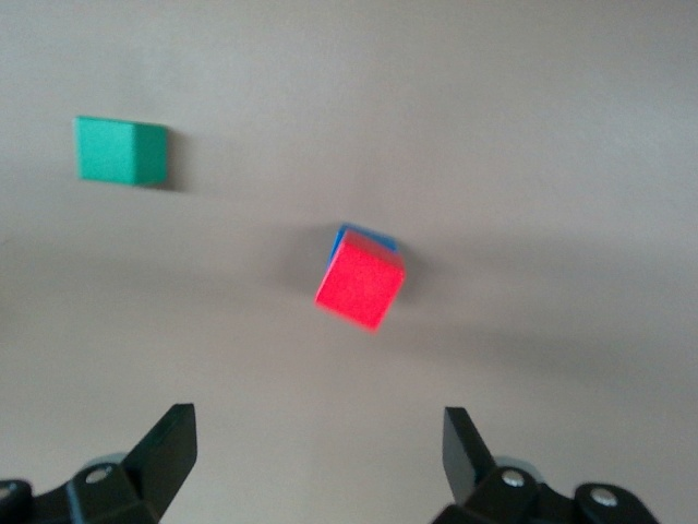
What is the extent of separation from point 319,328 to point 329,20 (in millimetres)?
257

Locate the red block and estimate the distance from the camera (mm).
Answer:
(360, 282), 302 mm

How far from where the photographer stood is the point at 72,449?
447 mm

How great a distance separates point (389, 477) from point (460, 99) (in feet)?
1.181

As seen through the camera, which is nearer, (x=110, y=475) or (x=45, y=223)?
(x=110, y=475)

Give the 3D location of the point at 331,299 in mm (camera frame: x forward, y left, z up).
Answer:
(307, 15, -26)

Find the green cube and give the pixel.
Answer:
(121, 151)

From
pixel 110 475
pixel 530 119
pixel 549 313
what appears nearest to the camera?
pixel 110 475

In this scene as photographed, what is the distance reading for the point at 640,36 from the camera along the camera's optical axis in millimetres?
312

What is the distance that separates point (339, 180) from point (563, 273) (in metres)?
0.207

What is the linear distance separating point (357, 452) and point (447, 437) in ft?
1.012

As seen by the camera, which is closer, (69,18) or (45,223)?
(69,18)

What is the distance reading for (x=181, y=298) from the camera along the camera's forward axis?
394 millimetres

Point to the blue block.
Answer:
(368, 234)

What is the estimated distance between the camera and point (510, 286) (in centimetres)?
36.6

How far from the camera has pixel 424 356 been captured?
1.275 ft

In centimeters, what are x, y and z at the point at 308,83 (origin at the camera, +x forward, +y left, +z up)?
(33.9, 3.5, 14.5)

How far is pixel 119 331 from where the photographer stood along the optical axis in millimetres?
408

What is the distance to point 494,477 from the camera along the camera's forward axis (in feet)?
0.345

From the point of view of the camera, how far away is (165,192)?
14.59 inches
